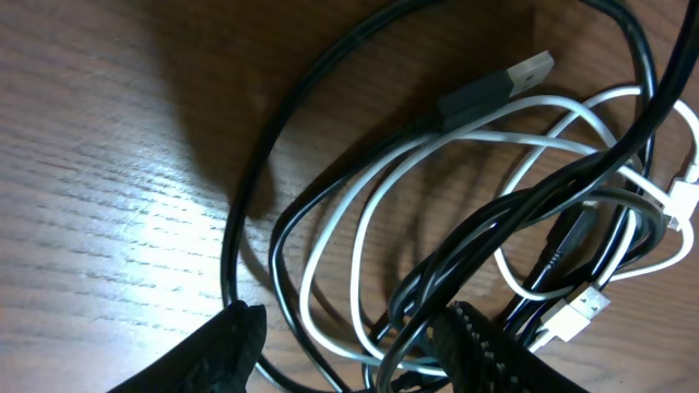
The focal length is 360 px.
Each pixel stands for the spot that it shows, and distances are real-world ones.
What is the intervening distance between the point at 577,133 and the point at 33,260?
0.180 m

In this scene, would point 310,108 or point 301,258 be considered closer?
point 310,108

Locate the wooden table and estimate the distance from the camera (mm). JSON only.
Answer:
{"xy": [99, 143], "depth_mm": 91}

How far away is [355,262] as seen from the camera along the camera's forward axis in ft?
0.415

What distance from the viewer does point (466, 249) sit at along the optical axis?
0.329 ft

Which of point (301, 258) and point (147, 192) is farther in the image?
point (301, 258)

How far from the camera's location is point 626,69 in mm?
120

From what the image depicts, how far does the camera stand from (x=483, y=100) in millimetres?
104

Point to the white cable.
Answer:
(513,106)

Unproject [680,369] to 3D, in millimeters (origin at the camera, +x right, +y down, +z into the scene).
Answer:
(232, 122, 248)

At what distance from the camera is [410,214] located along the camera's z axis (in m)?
0.126

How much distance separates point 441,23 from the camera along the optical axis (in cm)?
9.9

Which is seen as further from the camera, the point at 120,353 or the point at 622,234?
the point at 622,234

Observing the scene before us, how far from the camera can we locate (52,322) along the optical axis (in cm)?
11.1

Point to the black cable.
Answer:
[230, 257]

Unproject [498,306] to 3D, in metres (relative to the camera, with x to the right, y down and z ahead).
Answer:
(0.068, 0.050, 0.163)

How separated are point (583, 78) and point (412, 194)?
69mm

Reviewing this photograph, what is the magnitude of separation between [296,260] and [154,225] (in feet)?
0.150

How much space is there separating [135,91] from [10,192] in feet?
0.141

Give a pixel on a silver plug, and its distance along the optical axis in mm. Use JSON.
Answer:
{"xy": [532, 70], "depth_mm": 108}

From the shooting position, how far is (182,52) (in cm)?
8.7
